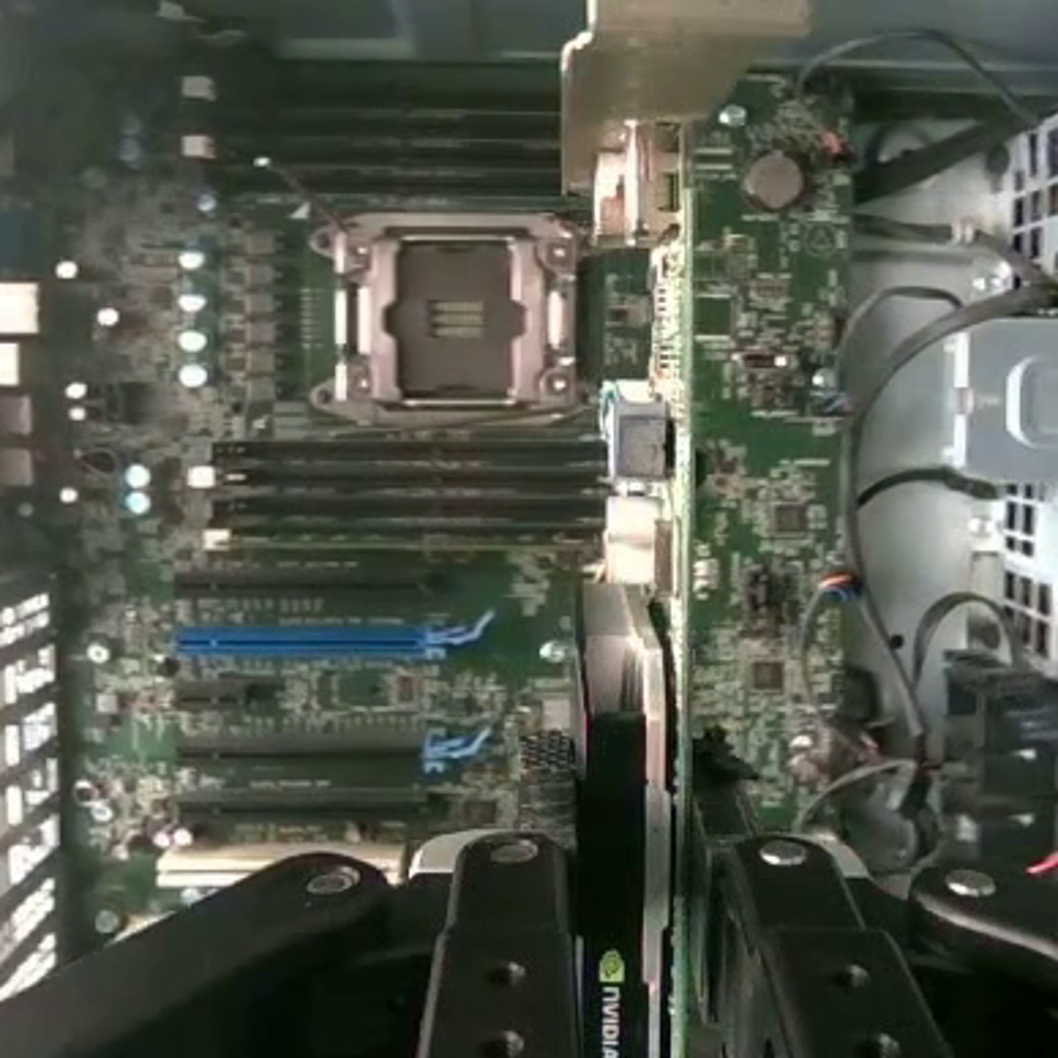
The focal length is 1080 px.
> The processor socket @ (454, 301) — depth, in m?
0.385
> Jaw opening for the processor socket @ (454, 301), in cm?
8.4
